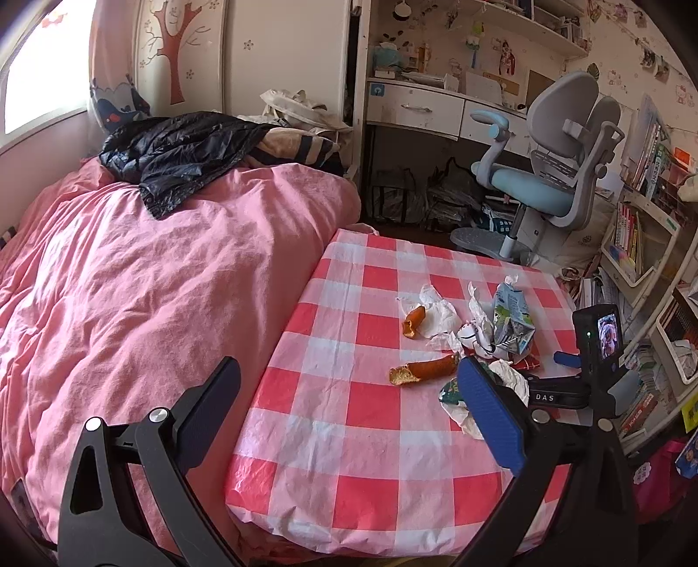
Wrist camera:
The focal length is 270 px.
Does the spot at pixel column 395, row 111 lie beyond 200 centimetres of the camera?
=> no
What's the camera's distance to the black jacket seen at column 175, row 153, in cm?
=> 56.5 centimetres
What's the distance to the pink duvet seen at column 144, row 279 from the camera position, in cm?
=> 29.4 centimetres
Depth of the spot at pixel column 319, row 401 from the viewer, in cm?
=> 25.9 centimetres
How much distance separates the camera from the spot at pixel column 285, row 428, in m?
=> 0.230 metres
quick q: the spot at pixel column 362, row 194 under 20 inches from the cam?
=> no
